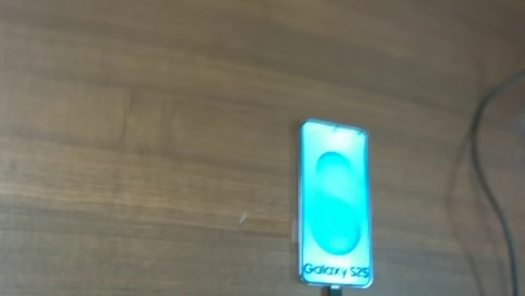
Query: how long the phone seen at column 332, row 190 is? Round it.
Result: That's around 6 inches.
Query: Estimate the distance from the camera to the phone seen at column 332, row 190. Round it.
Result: 15 inches, roughly.
